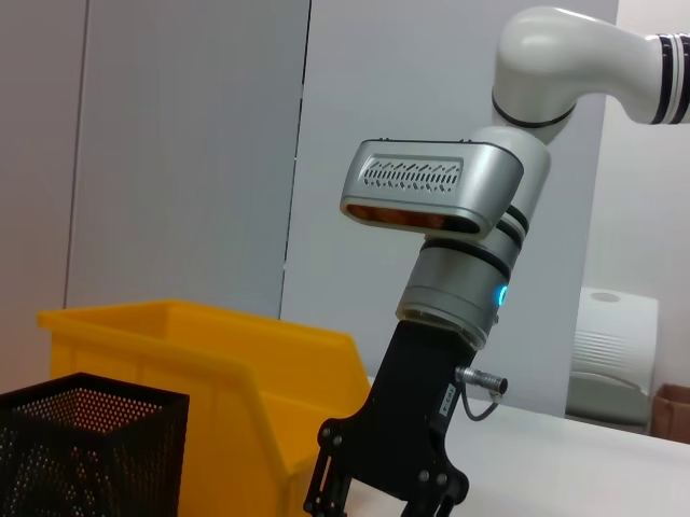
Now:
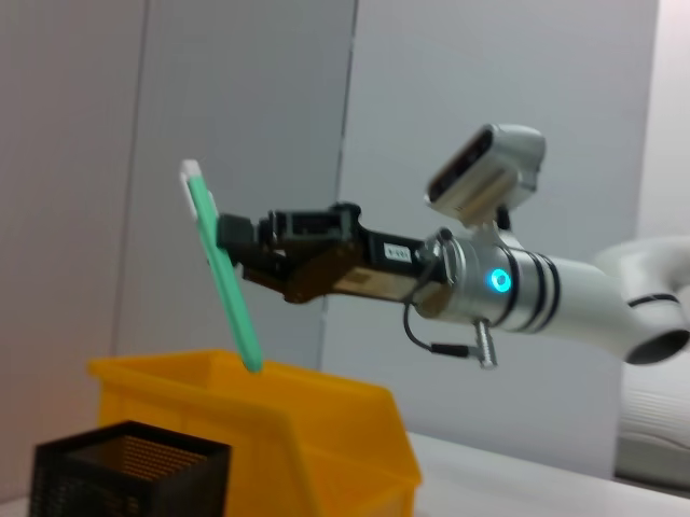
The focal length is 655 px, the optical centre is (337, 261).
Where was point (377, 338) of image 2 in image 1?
[338, 286]
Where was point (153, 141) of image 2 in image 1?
[98, 81]
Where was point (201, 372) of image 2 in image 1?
[157, 322]
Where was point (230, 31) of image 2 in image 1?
out of view
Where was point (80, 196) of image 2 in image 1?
[21, 140]
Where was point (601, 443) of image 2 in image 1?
[555, 382]
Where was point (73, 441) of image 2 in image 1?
[22, 394]
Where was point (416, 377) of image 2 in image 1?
[377, 323]
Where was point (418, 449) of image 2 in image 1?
hidden
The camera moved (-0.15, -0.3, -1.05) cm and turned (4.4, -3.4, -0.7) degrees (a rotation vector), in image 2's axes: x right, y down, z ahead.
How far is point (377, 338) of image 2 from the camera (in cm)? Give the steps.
Match in image 1: (338, 286)
Lens distortion: small
Without the rotation = (338, 286) rotated by (-4.4, 3.4, 0.7) degrees = (376, 337)
Disparity in x = 376 - 377 = -1 px, too small to triangulate
Depth by eye ≈ 93.4 cm
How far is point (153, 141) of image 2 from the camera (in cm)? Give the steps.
Match in image 1: (98, 81)
Lens distortion: small
Without the rotation = (98, 81) rotated by (-4.4, 3.4, 0.7) degrees = (147, 134)
Disparity in y = 134 - 141 = -7 px, too small to triangulate
Depth by eye ≈ 62.6 cm
